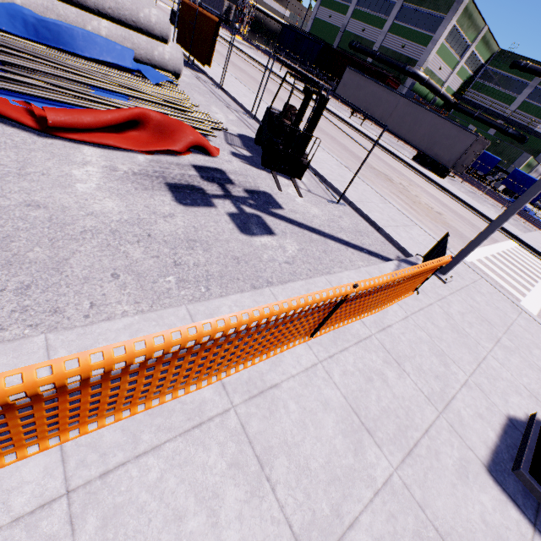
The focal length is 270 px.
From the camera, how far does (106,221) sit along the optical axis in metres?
3.78

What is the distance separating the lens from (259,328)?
2.41 m

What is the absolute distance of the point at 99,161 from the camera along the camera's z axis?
4742 millimetres

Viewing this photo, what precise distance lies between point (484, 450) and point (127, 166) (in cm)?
692

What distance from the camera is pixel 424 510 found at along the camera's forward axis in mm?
2557

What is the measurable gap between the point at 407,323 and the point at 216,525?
403cm

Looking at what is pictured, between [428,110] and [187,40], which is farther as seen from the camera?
[428,110]

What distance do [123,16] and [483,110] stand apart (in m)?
55.0

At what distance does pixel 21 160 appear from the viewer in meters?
3.97

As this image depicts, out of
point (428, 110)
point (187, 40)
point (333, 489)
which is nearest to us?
point (333, 489)

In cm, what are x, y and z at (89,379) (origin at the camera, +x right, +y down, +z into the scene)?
(-106, 64, 158)

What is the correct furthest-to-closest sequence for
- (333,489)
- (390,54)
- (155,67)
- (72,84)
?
1. (390,54)
2. (155,67)
3. (72,84)
4. (333,489)

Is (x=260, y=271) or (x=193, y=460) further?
(x=260, y=271)

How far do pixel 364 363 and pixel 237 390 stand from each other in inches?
72.9

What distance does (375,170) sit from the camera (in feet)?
47.8

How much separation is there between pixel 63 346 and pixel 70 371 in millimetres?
1243

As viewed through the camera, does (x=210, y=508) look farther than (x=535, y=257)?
No

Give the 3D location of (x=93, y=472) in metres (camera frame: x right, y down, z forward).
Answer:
(-1.21, 1.38, 1.85)

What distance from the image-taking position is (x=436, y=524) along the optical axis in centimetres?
251

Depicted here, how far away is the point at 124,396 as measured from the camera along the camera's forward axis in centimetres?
196

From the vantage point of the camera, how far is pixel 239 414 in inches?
98.7

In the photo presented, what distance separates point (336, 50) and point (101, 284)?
49593 millimetres

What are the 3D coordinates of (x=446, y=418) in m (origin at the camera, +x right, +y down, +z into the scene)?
(2.28, 1.92, 3.50)
